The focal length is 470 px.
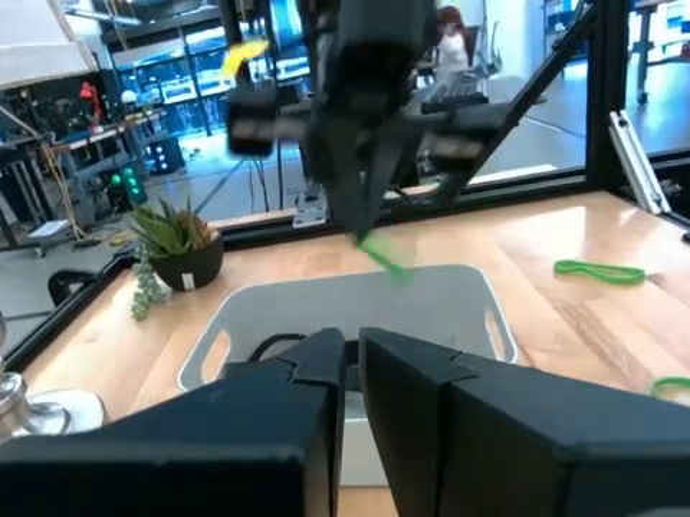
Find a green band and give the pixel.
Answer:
(381,254)

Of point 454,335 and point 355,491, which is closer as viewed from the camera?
point 355,491

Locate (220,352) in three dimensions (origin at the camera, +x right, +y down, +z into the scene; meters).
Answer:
(-0.099, 0.074, 0.359)

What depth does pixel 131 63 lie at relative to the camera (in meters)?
4.10

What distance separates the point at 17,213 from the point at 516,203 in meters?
4.21

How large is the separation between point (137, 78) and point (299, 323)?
4.54 meters

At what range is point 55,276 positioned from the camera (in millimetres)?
637

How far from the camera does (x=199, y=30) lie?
4183 millimetres

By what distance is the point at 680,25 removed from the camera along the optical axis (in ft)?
12.55

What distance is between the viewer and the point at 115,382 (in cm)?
42.3

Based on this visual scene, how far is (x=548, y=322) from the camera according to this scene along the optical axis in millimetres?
410

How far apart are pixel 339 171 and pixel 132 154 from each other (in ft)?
14.72

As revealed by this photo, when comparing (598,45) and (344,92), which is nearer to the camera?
(344,92)

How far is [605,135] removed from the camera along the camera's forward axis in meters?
0.65

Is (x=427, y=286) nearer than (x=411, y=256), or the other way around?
(x=427, y=286)

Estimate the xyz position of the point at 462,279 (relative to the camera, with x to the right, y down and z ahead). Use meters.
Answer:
(0.085, 0.015, 0.352)

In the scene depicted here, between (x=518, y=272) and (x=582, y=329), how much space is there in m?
0.12

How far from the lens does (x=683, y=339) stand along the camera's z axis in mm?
366
